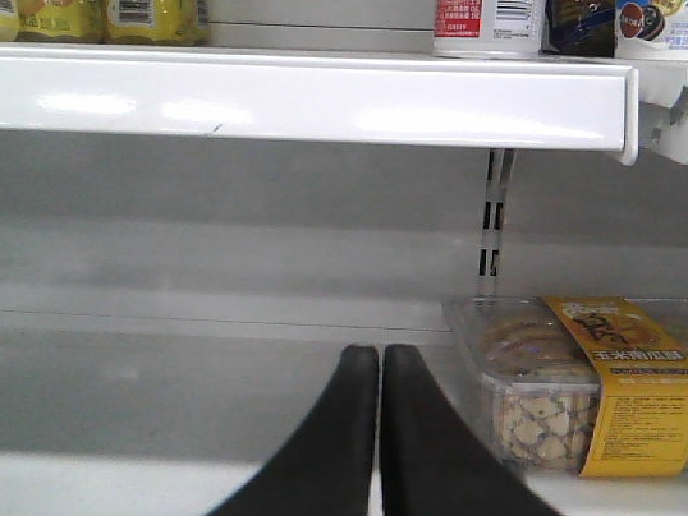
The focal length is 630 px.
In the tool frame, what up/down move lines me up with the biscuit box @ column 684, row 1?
65 mm up
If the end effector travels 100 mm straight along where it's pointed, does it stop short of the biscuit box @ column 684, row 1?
yes
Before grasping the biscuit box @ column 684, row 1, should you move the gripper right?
yes
